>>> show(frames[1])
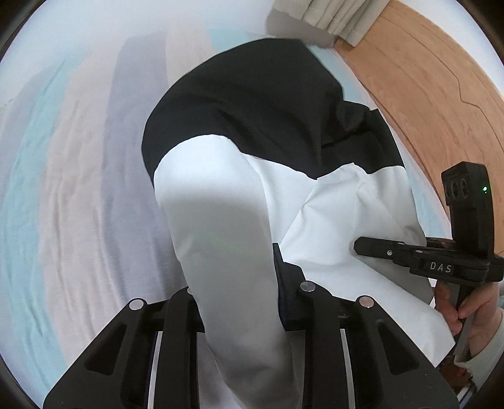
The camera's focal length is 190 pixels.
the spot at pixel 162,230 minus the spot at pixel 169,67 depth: -13 centimeters
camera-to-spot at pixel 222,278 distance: 7 centimeters
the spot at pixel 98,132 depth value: 25 centimeters
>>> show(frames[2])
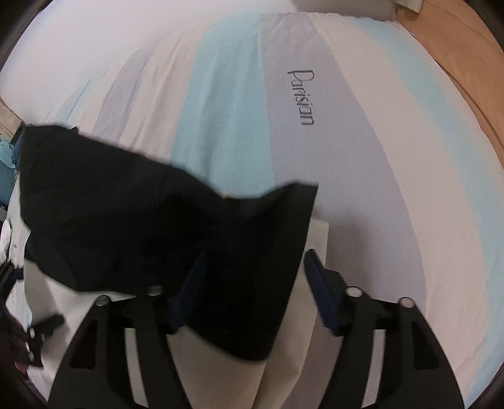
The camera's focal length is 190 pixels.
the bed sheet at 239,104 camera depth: 25 centimeters
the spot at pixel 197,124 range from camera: 24 centimeters
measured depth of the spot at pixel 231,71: 27 centimeters
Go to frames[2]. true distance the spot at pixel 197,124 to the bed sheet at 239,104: 7 centimeters
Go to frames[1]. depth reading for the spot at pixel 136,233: 22 centimeters
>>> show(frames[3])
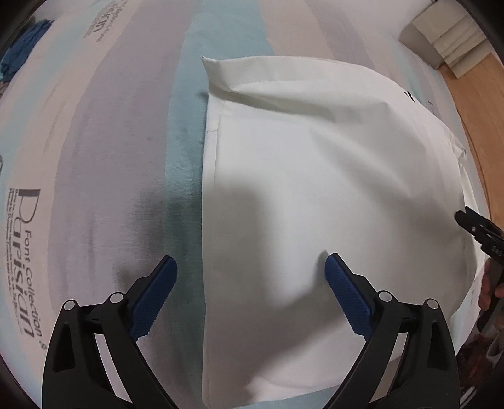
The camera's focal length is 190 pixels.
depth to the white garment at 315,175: 16 centimeters
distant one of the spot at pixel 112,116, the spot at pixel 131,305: the spot at pixel 112,116
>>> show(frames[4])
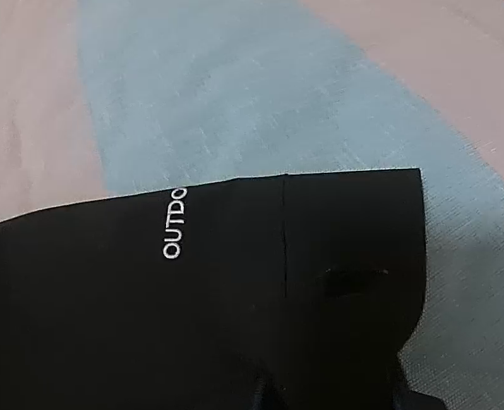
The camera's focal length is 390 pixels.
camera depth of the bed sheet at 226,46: 21 centimeters
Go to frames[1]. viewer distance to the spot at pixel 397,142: 58 centimeters
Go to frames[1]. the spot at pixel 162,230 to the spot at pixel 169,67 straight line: 41 centimeters
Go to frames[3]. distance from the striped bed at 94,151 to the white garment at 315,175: 21 centimeters
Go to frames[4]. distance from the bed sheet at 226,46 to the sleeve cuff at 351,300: 16 centimeters
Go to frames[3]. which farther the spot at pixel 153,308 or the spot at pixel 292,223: the spot at pixel 292,223
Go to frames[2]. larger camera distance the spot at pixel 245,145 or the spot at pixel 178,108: the spot at pixel 178,108
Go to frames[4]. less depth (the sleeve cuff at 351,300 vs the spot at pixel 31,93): the sleeve cuff at 351,300
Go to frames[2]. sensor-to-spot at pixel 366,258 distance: 15 centimeters
